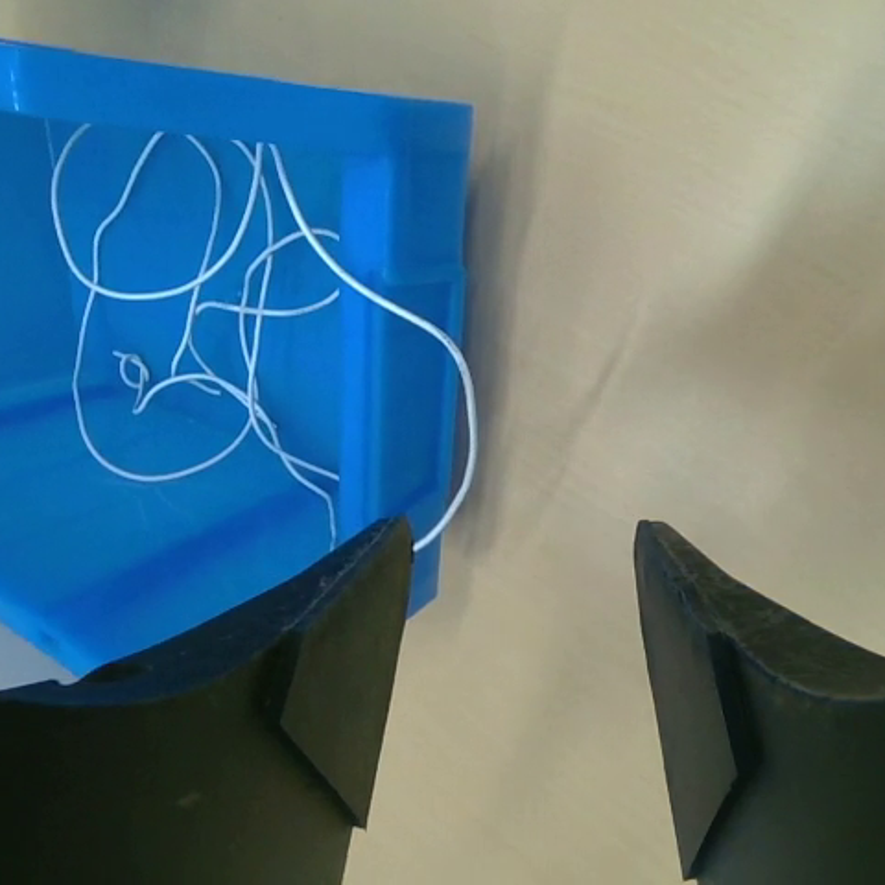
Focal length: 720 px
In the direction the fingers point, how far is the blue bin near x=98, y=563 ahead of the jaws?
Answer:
Close to 0.028 metres.
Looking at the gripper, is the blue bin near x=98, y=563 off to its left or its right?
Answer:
Confirmed: left.
